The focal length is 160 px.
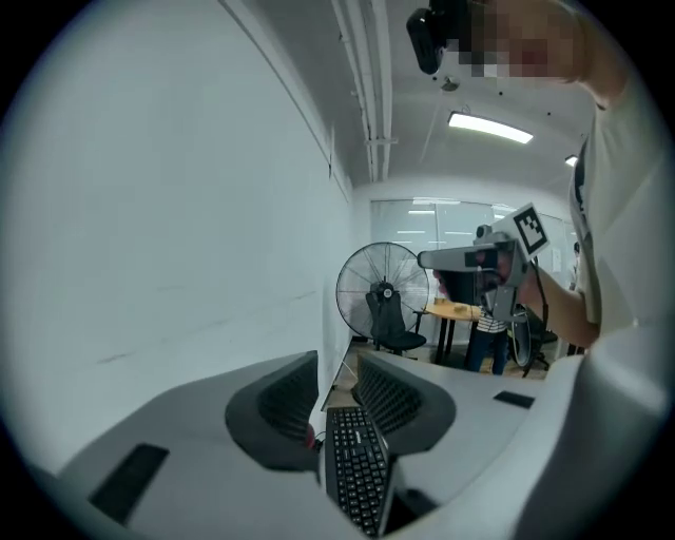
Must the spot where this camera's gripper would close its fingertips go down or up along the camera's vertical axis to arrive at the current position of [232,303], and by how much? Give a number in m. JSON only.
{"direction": "down", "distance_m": 0.044}

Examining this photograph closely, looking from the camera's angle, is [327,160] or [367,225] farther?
[367,225]

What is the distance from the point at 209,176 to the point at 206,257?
0.720 ft

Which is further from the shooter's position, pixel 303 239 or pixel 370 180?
pixel 370 180

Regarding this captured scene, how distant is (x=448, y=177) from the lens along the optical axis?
2.19 m

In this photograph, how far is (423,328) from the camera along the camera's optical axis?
91.06 inches

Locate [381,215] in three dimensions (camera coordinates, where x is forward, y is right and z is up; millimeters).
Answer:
(2571, 741, 938)

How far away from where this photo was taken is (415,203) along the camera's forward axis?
2.40 meters

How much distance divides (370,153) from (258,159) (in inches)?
75.87

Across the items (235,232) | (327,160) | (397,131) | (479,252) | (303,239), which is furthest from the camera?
(397,131)

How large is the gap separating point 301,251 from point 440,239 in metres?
2.40

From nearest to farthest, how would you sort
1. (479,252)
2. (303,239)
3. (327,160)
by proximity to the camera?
(479,252) < (303,239) < (327,160)

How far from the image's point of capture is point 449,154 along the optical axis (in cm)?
210.5

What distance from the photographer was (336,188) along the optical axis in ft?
5.28

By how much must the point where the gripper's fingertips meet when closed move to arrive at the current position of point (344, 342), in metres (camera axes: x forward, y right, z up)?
(1.883, 0.081, -0.892)

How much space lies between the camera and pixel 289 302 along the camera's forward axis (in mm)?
747

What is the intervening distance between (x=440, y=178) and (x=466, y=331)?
2.62 metres

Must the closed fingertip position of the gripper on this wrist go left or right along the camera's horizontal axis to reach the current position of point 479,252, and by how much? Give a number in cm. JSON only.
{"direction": "right", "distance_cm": 17.8}

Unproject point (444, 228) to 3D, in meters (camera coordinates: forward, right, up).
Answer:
(2.289, 1.759, 0.700)

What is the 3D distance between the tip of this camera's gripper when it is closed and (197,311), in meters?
0.41

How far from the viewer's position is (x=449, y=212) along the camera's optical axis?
224.7cm

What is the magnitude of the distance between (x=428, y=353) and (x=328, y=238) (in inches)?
87.85

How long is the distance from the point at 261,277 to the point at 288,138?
719 millimetres

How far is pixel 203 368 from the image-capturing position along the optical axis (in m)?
0.30

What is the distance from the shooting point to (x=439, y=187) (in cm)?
225.1

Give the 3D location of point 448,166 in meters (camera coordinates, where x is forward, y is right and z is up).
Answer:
(2.152, 1.943, 1.835)

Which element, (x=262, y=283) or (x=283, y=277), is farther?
(x=283, y=277)
